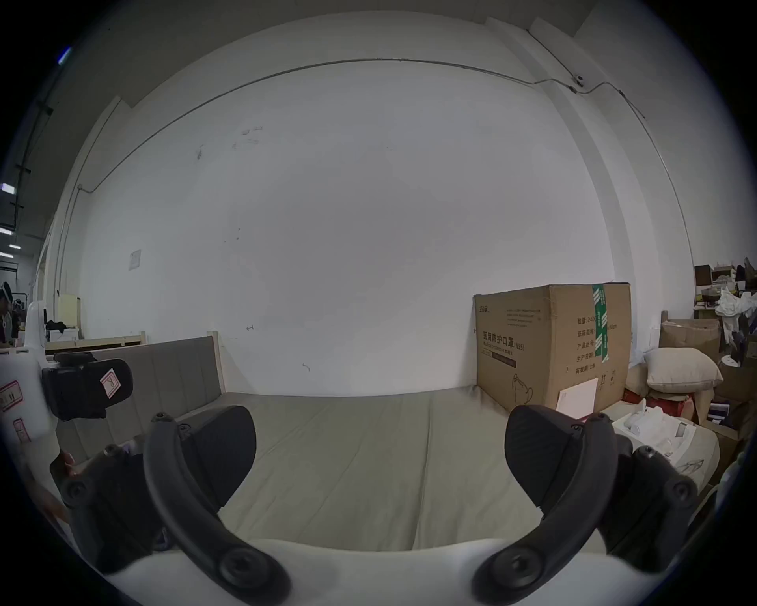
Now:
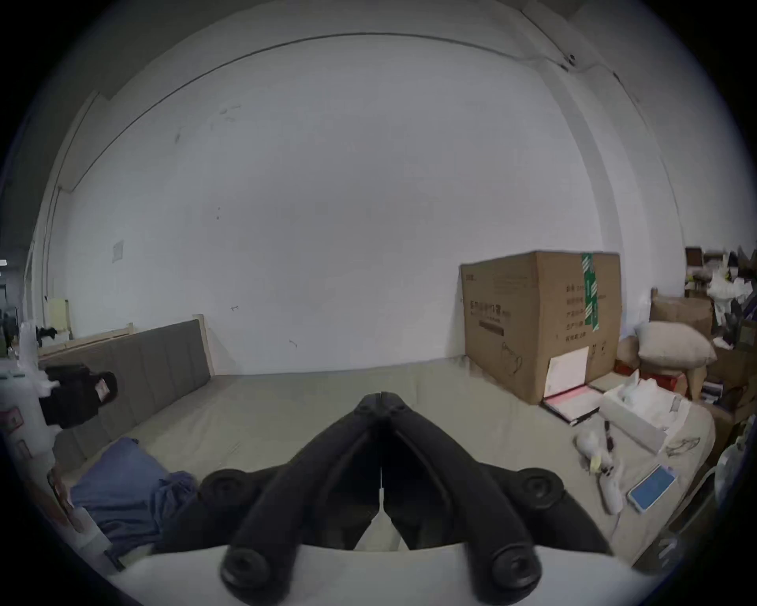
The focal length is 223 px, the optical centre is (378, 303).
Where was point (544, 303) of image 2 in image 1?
[556, 336]
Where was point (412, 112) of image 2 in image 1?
[428, 143]
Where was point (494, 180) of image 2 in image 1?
[508, 211]
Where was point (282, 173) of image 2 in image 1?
[302, 199]
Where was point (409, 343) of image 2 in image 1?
[421, 373]
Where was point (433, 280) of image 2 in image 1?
[446, 311]
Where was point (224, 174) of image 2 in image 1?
[245, 196]
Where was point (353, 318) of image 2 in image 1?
[367, 346]
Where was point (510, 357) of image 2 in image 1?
[521, 389]
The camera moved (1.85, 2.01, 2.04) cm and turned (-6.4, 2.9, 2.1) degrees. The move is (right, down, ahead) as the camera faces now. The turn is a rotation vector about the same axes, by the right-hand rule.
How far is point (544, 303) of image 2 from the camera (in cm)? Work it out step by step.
Same point in image 1: (556, 336)
Lens distortion: too large to triangulate
Depth ≈ 54.5 cm
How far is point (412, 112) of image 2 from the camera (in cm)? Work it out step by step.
Same point in image 1: (428, 143)
Lens distortion: too large to triangulate
Depth ≈ 104.2 cm
